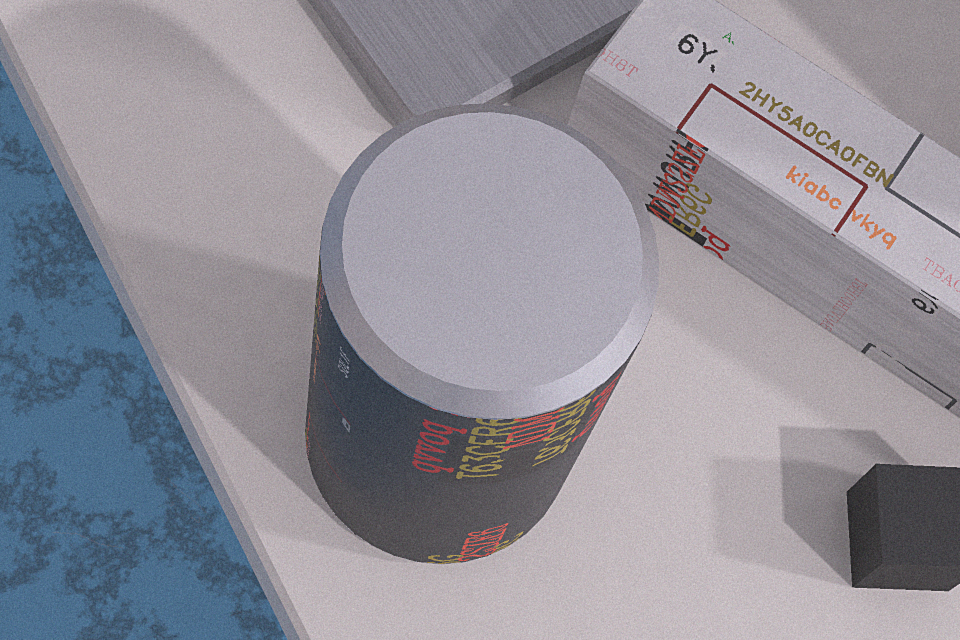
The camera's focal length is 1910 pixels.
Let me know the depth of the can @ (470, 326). 35.9 cm
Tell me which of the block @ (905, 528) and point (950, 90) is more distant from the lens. point (950, 90)
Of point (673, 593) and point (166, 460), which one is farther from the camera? point (166, 460)
